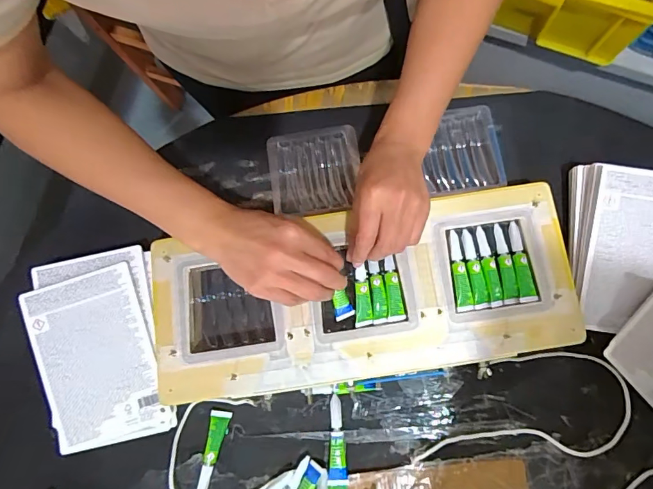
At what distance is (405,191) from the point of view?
37.6cm

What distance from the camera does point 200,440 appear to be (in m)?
0.485

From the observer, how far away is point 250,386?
0.443 m

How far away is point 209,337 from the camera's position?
0.464 meters

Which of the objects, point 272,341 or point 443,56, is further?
point 272,341

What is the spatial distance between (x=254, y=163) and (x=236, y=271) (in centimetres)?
17.2

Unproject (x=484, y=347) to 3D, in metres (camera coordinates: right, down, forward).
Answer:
(0.157, 0.101, 0.426)

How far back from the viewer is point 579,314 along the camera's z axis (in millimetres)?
424

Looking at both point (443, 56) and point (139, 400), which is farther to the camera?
point (139, 400)

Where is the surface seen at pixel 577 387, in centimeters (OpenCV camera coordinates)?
(26.1, 14.8, 44.4)

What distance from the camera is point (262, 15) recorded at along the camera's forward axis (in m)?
0.309

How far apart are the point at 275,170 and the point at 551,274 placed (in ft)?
1.042

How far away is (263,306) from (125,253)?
0.159 metres

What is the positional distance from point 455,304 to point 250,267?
20.8 cm

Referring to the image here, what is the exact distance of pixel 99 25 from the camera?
93.0 cm

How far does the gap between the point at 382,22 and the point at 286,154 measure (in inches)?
7.06

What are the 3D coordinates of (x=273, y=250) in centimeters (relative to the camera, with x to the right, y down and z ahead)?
(-4.4, 0.4, 37.3)

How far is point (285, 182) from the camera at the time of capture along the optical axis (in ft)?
1.653

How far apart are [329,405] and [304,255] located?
7.18 inches

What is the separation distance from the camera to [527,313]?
427 millimetres
